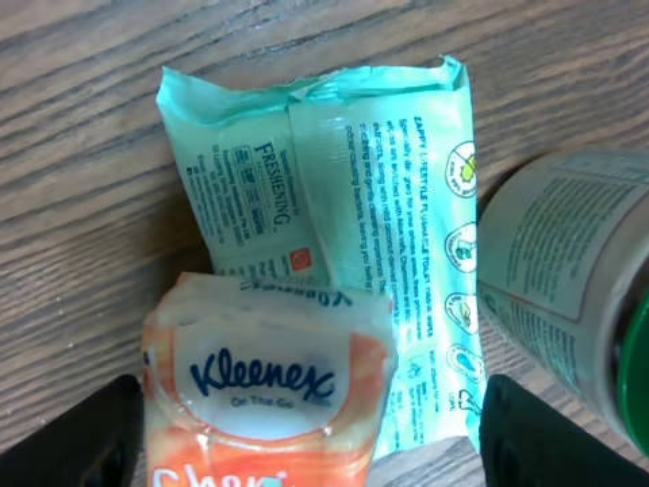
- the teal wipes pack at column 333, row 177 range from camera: 10cm
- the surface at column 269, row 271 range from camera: 11cm
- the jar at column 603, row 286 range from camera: 9cm
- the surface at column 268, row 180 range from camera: 10cm
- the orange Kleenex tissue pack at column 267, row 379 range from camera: 8cm
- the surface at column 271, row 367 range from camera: 8cm
